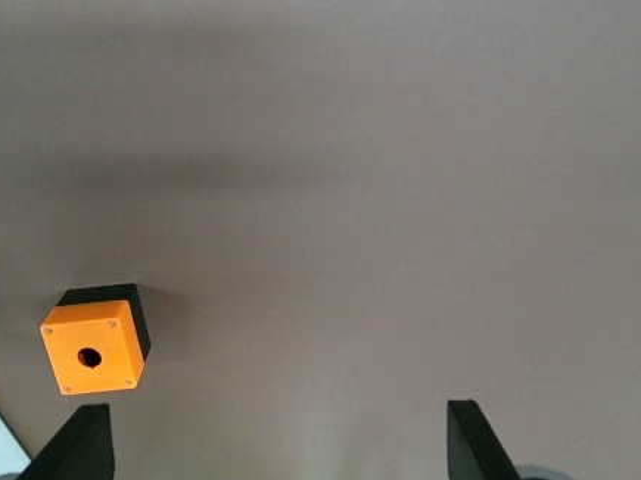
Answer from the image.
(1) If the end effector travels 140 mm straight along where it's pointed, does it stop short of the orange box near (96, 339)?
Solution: Yes.
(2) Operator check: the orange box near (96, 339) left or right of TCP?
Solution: left
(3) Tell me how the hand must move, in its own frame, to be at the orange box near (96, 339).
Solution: Left: 184 mm; down: 103 mm; forward: 339 mm.
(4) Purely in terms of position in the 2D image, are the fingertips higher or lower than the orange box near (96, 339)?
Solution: Lower.
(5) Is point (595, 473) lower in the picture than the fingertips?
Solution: Yes.
